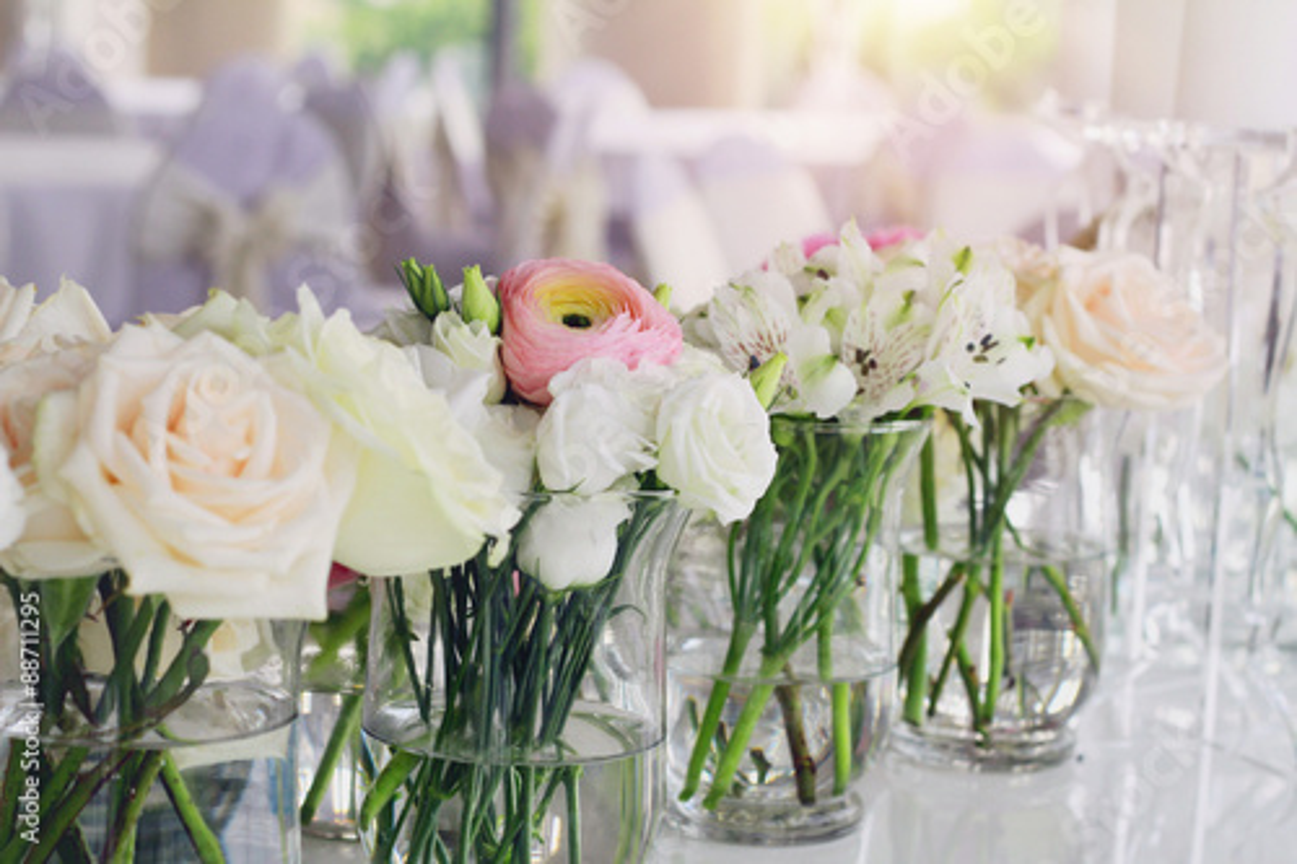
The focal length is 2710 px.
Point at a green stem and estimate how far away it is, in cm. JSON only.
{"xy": [994, 631], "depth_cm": 100.5}
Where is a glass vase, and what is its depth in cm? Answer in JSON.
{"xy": [789, 642], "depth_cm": 90.2}
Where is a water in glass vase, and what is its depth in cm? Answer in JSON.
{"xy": [553, 823], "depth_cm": 77.9}
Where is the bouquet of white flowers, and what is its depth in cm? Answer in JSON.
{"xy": [836, 489], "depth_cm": 89.8}
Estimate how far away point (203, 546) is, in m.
0.665
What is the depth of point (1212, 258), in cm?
116.5
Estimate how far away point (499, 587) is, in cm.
76.2
